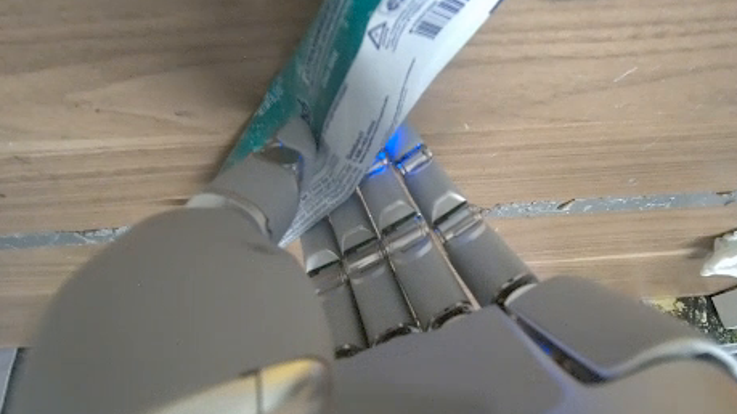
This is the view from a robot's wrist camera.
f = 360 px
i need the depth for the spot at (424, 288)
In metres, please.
Along the camera's viewing axis, the spot at (424, 288) is 0.11 metres out.
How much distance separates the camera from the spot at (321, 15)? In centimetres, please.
The range from the camera to the spot at (321, 15) is 10 centimetres.
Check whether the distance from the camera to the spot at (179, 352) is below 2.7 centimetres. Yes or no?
No
